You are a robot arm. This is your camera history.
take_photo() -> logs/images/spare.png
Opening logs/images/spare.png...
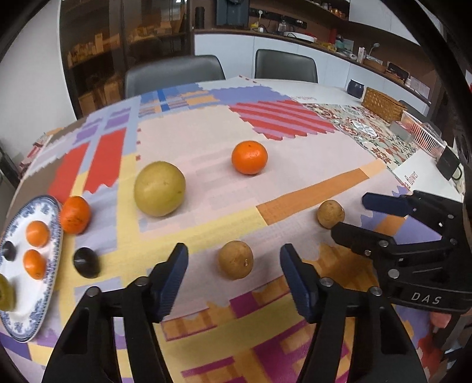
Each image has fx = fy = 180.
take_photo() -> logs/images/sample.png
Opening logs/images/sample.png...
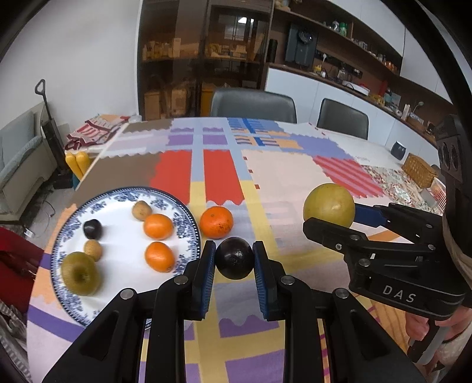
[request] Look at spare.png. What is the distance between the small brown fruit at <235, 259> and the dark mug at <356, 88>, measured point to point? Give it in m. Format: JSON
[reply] {"value_m": 0.975}
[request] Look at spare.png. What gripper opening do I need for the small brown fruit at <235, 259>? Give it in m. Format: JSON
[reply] {"value_m": 0.026}
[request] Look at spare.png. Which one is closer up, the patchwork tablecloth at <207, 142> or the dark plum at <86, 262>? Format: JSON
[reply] {"value": "dark plum"}
